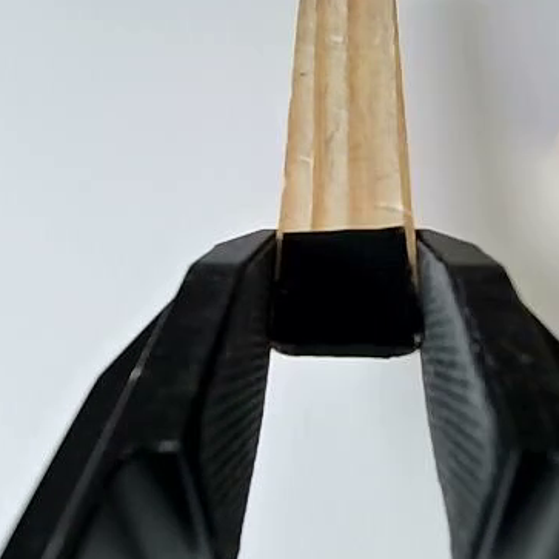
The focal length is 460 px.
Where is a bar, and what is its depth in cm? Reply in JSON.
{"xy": [347, 79], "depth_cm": 11.8}
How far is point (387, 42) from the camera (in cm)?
12.4
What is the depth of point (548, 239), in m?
0.143
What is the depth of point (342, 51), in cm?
12.3
